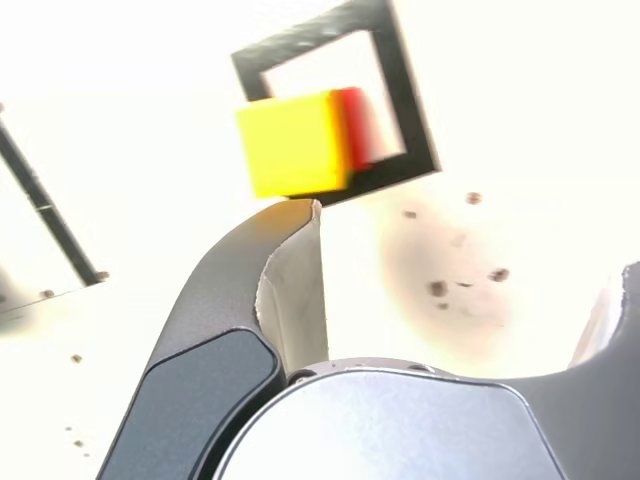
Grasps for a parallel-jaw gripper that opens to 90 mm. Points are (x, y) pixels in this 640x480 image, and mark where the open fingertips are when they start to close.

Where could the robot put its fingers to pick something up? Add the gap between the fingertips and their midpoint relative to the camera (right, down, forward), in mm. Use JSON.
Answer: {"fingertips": [[241, 149], [369, 127]], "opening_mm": 64, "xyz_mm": [-7, -49, 189]}

